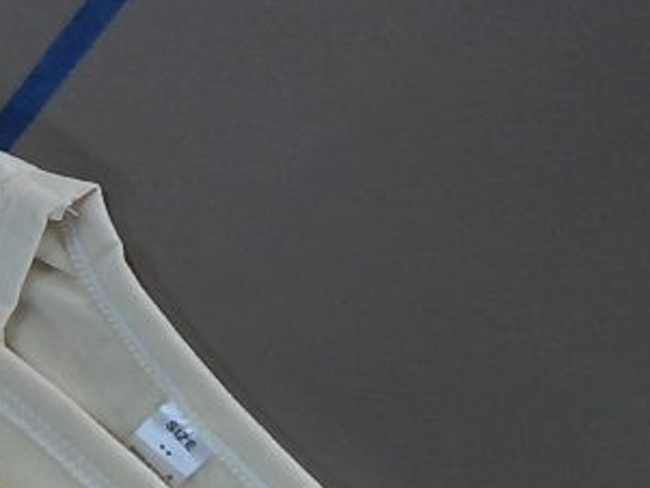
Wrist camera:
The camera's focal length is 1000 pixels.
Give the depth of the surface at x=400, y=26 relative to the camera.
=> Roughly 26.6 cm from the viewpoint.
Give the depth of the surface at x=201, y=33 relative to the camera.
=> Roughly 28.0 cm from the viewpoint.
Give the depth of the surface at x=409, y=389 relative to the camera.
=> Roughly 27.9 cm from the viewpoint.
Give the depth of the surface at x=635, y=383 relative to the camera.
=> Roughly 26.4 cm from the viewpoint.
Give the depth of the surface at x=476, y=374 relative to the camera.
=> Roughly 27.4 cm from the viewpoint.
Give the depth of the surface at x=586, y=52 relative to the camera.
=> Roughly 25.6 cm from the viewpoint.
